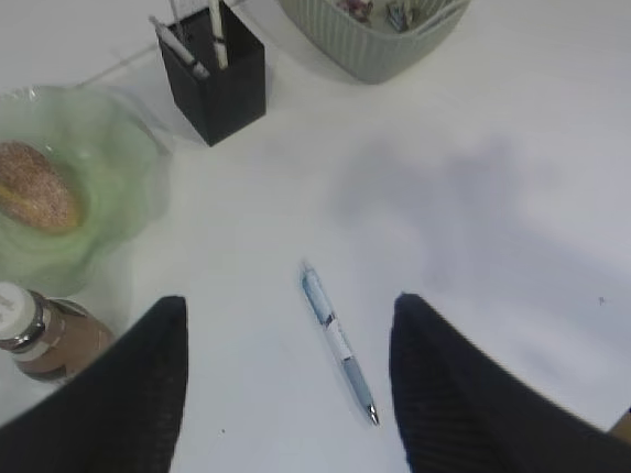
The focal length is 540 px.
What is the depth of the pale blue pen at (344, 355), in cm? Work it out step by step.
Actual span ≈ 14.5 cm
Endpoints: (302, 265), (376, 425)
Span in the image = √((376 - 302)² + (425 - 265)²) = 176 px
Distance from the camera = focal length · actual span / span in the image = 540 · 14.5 / 176 = 44.5 cm
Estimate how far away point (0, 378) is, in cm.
45.1
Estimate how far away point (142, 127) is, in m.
0.51
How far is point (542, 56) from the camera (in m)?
0.61
